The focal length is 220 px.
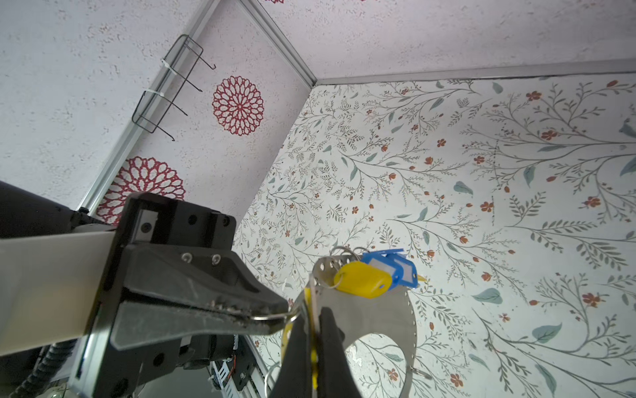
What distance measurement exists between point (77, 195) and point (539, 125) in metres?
0.958

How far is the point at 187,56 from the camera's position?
1.920 ft

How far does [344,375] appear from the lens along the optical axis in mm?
61

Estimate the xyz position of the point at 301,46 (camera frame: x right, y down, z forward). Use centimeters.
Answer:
(-4.7, -44.0, 71.4)

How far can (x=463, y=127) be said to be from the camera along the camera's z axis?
1.376ft

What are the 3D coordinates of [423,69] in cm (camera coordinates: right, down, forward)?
(26.2, -28.1, 54.0)

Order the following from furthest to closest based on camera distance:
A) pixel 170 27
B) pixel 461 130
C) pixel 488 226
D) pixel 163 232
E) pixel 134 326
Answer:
pixel 170 27 → pixel 461 130 → pixel 488 226 → pixel 163 232 → pixel 134 326

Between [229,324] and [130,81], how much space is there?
0.680 m

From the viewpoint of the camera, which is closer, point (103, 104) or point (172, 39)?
point (103, 104)

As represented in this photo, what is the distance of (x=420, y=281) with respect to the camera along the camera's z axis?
36.9 centimetres

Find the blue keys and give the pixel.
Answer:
(396, 267)

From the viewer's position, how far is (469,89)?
1.441ft

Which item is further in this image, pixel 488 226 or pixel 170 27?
pixel 170 27

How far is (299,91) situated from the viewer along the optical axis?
2.760 feet

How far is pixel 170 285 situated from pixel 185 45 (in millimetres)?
662

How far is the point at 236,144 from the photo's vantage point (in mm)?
752

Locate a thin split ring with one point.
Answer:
(269,317)

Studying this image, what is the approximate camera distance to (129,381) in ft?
0.380

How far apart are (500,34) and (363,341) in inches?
22.22
